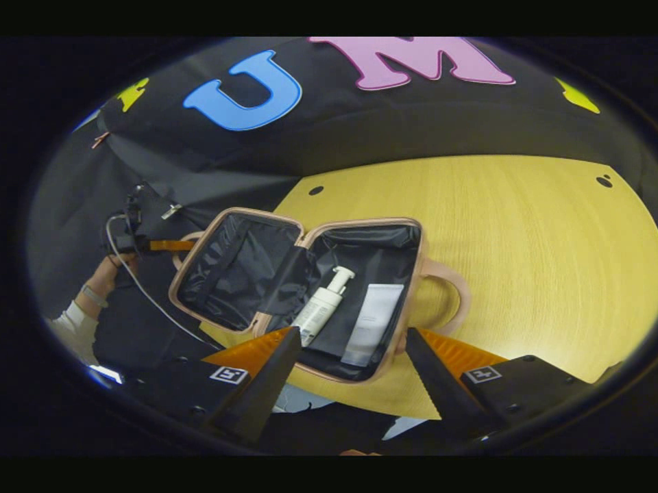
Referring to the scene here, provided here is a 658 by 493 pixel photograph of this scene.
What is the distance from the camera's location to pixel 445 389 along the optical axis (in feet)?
0.22

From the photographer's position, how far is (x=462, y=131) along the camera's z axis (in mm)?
423

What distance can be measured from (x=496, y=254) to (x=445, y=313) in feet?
0.48

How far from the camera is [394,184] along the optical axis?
52.6 cm

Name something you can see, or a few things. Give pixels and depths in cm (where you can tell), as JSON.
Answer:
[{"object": "cable", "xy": [154, 302]}, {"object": "yellow table", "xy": [525, 239], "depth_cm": 26.2}, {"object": "white tube", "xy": [374, 323], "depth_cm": 29.2}, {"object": "pink suitcase", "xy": [417, 274], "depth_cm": 25.1}, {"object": "white pump bottle", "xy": [323, 308], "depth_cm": 32.6}]

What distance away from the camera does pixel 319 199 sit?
649mm

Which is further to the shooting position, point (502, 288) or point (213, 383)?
point (502, 288)

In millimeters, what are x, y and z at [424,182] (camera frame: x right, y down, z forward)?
(233, -182, 479)

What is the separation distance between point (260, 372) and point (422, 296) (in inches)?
11.16

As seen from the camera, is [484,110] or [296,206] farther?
[296,206]

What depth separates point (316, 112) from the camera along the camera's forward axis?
0.50 meters

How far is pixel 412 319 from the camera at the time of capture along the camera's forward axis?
0.949 feet

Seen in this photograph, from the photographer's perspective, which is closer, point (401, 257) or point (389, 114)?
point (401, 257)

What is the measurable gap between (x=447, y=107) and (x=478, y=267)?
449 mm

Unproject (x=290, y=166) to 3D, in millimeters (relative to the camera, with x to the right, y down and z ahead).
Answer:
(-138, -318, 712)

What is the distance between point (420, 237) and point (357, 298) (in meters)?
0.15

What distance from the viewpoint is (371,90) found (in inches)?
15.81

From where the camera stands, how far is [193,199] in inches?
25.86
